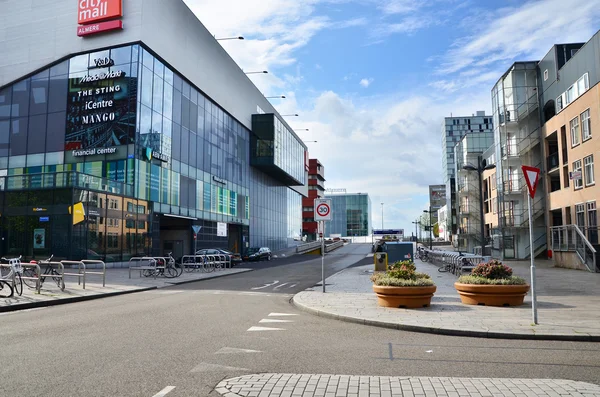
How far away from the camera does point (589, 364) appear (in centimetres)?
681

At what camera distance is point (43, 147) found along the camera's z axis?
37219 mm

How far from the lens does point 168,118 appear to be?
39.8m

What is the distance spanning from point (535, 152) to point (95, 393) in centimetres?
4265

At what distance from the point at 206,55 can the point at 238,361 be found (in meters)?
44.3

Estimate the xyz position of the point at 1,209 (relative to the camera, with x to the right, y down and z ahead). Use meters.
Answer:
(-20.45, 0.75, 32.66)

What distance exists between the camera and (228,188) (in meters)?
53.6

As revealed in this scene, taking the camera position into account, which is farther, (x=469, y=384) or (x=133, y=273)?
(x=133, y=273)

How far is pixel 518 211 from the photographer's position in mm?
41312

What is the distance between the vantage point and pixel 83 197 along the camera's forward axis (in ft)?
101

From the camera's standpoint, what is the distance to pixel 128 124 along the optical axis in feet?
114

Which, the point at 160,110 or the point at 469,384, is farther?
the point at 160,110

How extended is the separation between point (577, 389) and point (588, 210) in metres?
30.3

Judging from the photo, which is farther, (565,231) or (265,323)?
(565,231)

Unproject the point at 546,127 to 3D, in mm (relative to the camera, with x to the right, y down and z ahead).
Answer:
(19889, -5729, 38469)

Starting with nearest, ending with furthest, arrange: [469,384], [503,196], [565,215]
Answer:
1. [469,384]
2. [565,215]
3. [503,196]

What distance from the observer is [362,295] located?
15.7m

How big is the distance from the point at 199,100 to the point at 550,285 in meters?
35.8

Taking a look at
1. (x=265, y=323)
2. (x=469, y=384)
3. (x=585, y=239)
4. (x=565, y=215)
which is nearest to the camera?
(x=469, y=384)

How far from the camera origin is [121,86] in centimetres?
3528

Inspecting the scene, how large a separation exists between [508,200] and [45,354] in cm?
4123

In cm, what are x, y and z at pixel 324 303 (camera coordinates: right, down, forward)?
(70, 298, 1355)

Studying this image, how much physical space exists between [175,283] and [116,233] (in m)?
13.2
